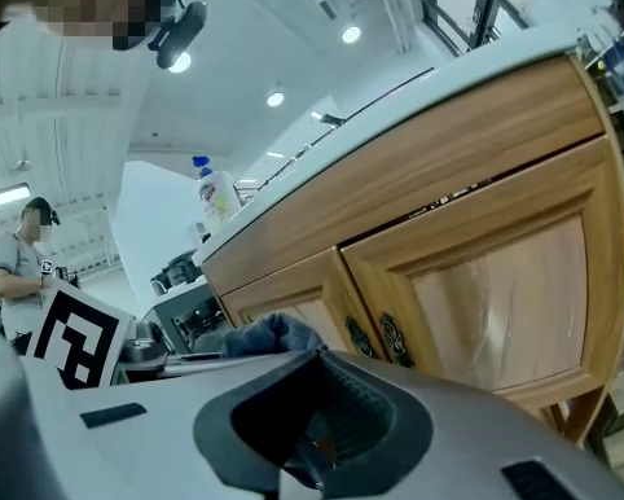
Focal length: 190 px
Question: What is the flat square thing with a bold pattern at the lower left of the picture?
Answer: A black-and-white marker board

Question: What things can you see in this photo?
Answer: There is a wooden cabinet with a pale countertop, a bottle, a bluish cloth, a black-and-white marker board, ceiling lights and a person standing on the left.

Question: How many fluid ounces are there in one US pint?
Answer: There are 16 US fluid ounces in one US pint.

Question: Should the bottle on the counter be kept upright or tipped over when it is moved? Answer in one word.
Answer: Upright

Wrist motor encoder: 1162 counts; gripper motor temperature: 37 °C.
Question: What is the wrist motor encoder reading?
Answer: The wrist motor encoder reads 1162 counts.

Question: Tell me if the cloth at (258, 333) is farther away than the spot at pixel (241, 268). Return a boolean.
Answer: false

